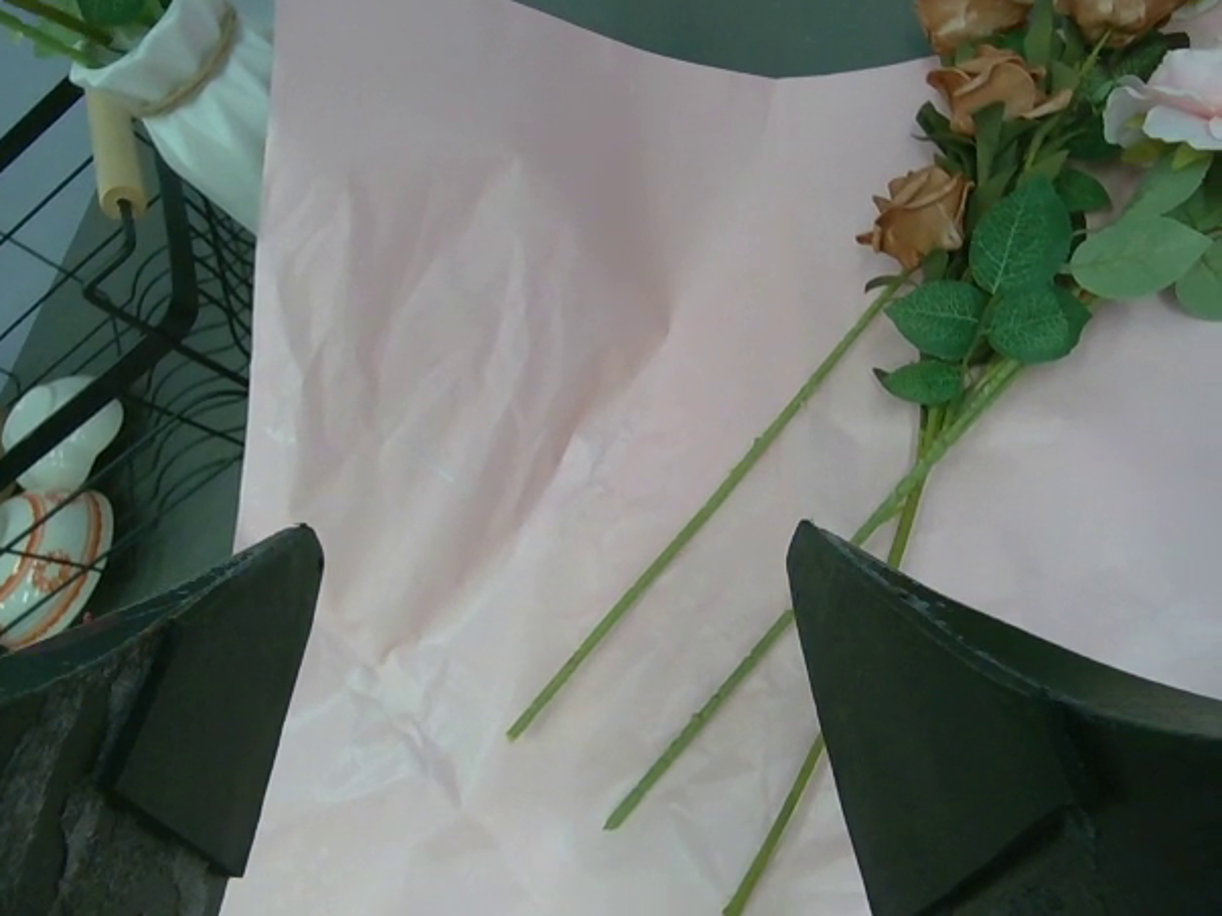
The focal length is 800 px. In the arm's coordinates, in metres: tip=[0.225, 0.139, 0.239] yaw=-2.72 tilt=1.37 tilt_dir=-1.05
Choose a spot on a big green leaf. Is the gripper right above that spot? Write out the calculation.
Big green leaf: at (1137, 256)
Where the gripper would land: (791, 711)
Error right in the picture ≈ 0.160 m
Error up in the picture ≈ 0.147 m
Picture right, in the arm's axes = (cos(yaw), sin(yaw)) = (cos(-2.72), sin(-2.72)) = (-0.912, -0.409)
Picture up, in the arm's axes = (-sin(yaw), cos(yaw)) = (0.409, -0.912)
Move = error right × picture right + error up × picture up = 0.160 × (-0.912, -0.409) + 0.147 × (0.409, -0.912) = (-0.086, -0.200) m
Target = tip + move = (0.225, 0.139) + (-0.086, -0.200) = (0.139, -0.061) m
Length of the move = √((-0.086)² + (-0.200)²) = 0.218 m
Lined up (within 0.02 m)? 0.218 ≥ 0.02, so no
